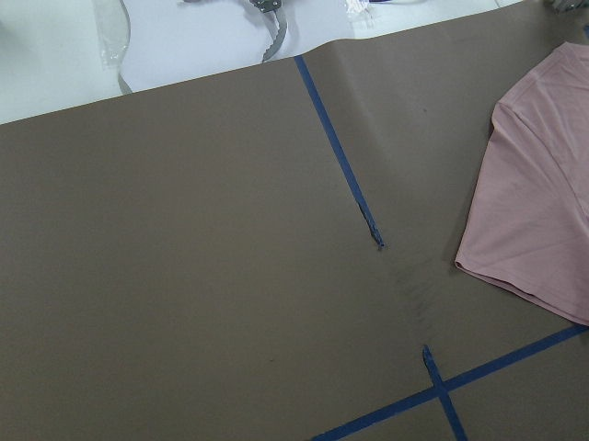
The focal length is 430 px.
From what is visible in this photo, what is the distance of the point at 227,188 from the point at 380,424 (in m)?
0.274

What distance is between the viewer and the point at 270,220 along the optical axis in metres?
0.446

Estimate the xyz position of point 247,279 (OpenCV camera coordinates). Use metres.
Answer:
(-0.047, 0.056, 0.424)

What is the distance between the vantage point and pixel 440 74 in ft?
1.739

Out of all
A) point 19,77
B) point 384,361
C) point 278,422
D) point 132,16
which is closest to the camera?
point 278,422

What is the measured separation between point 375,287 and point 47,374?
0.314m

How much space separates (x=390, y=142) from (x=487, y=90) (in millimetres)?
153

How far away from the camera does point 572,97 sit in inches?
21.28

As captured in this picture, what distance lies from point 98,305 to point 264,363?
0.540ft

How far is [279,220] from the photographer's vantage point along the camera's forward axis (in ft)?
1.465

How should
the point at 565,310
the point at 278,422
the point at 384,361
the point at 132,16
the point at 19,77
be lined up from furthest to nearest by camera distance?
1. the point at 132,16
2. the point at 19,77
3. the point at 565,310
4. the point at 384,361
5. the point at 278,422

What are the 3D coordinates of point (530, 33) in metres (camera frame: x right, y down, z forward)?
(0.314, -0.253, 0.568)

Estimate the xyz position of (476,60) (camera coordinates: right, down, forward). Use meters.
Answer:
(0.230, -0.207, 0.543)

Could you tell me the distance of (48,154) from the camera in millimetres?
442

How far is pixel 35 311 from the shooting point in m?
0.393

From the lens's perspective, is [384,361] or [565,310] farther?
[565,310]

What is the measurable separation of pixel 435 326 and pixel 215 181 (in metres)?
0.270

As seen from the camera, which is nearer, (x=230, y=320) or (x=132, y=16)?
(x=230, y=320)

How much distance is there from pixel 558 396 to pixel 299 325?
26.4 cm

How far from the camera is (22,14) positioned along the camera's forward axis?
623 mm

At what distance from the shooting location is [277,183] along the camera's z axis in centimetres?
46.0

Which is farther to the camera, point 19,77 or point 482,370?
point 19,77

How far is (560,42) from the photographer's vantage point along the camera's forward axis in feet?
1.864
